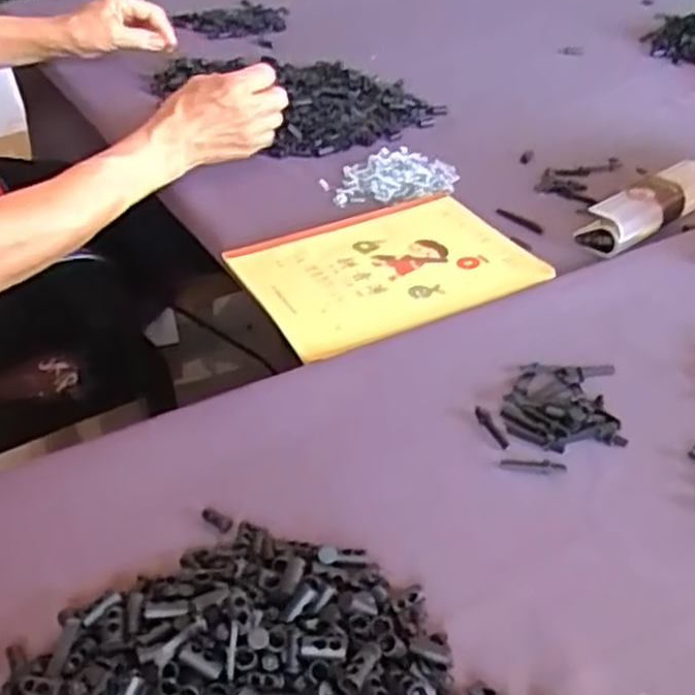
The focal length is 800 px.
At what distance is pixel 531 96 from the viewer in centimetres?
98.1

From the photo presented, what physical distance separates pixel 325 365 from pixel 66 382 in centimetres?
36.6

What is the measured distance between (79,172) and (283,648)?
443 millimetres

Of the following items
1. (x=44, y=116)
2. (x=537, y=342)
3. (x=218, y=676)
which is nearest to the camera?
(x=218, y=676)

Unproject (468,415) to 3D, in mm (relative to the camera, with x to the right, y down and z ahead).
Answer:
(72, 41, 478)

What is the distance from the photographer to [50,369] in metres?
0.77

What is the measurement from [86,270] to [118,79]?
315mm

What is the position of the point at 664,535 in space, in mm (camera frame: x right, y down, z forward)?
(167, 99, 416)

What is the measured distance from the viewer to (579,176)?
77.5 cm

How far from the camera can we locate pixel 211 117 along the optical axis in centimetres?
69.8

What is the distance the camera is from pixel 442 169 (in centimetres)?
76.5

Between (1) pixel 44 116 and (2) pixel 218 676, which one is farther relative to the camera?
(1) pixel 44 116

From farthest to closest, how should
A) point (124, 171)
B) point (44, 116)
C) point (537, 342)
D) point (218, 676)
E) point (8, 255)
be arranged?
point (44, 116)
point (124, 171)
point (8, 255)
point (537, 342)
point (218, 676)

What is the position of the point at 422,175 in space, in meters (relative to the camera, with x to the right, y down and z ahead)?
(0.071, -0.161, 0.751)

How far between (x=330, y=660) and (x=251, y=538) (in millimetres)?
91

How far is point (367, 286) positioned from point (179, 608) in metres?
0.30

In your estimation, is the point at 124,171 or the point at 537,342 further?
the point at 124,171

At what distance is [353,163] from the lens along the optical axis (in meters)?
0.77

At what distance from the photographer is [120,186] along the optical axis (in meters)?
0.66

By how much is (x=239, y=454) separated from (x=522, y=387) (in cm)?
18.1

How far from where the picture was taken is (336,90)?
35.12 inches

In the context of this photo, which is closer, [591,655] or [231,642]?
[231,642]

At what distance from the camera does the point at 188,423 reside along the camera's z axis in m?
0.45
